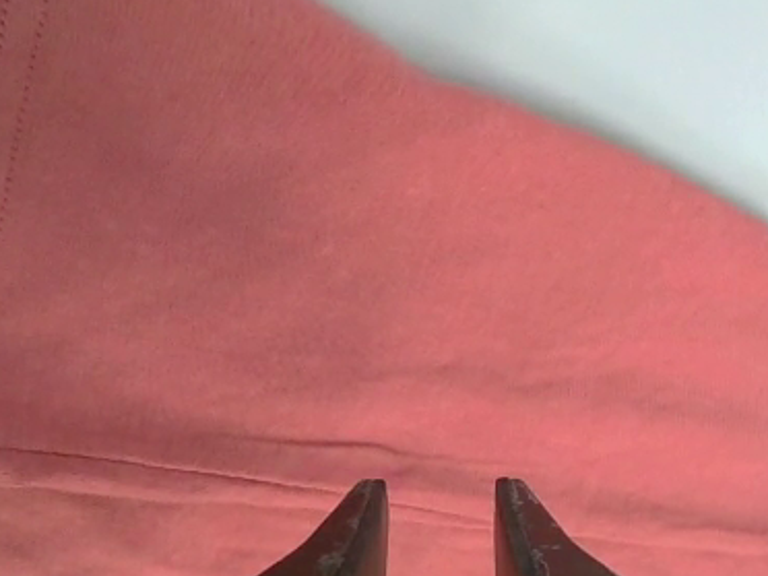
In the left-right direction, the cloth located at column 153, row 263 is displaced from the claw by 62 mm to the left.
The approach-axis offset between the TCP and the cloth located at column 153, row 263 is 55 mm.
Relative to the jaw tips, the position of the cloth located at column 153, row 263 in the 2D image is higher.
